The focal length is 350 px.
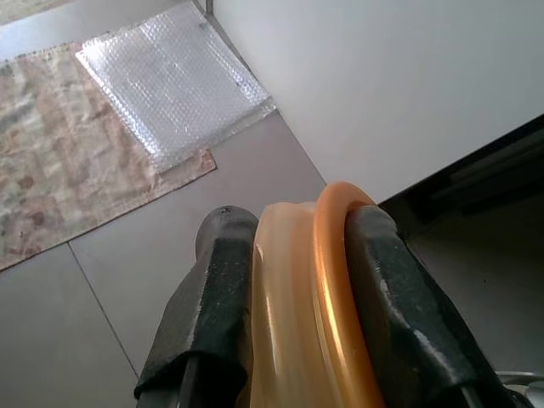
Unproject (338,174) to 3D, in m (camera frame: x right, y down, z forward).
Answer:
(0.122, -0.054, 0.661)

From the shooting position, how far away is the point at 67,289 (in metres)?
0.601

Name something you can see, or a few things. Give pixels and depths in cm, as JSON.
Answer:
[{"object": "orange lid", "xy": [339, 289], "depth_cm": 6.9}]

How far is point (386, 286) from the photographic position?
0.063 m

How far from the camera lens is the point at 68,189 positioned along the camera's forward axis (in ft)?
2.096

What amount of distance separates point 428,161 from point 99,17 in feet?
2.421

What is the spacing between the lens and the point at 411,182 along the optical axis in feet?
1.600

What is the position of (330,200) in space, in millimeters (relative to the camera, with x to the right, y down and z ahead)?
(14, -1, 90)

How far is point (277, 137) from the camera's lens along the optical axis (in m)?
0.730

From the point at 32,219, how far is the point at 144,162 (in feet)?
0.719

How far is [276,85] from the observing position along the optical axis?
689 mm

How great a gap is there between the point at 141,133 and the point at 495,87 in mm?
593

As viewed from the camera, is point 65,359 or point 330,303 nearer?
point 330,303

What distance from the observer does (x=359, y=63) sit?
458mm

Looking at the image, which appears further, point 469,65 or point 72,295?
point 72,295

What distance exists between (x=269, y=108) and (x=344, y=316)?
710mm

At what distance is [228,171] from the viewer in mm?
696

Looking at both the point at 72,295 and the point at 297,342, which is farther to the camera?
the point at 72,295
